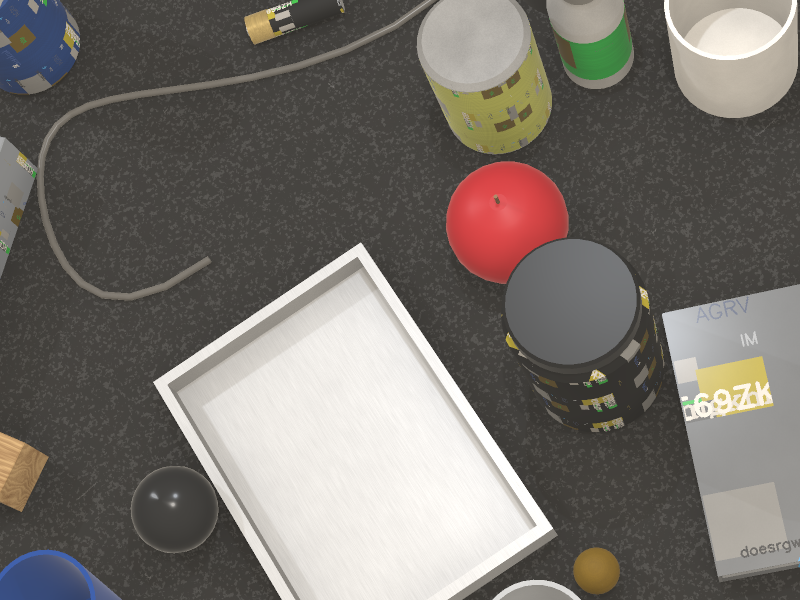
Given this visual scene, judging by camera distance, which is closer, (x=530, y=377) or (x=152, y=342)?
(x=530, y=377)

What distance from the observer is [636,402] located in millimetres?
1126

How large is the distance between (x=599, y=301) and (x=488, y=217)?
13.3 cm

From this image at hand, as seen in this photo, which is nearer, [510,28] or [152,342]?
[510,28]

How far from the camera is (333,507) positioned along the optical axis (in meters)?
1.183

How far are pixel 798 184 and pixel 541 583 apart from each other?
13.16 inches

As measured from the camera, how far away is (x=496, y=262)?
3.791 ft

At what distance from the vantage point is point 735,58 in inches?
44.45

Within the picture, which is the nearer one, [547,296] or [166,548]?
[547,296]

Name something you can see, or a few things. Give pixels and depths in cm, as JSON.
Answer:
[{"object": "ball", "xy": [174, 509], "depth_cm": 115.1}, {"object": "jar", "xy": [583, 333], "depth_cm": 103.8}]

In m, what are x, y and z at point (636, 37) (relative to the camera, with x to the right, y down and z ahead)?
(0.163, -0.181, 1.246)

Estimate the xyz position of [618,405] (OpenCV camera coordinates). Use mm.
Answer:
(134, 65, 1111)

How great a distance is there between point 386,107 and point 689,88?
21.4cm

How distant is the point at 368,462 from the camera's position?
1.188m

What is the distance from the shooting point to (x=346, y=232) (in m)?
1.247

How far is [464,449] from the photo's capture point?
3.861 ft

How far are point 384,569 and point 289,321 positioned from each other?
0.185 m

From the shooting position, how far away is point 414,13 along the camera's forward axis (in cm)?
128.4
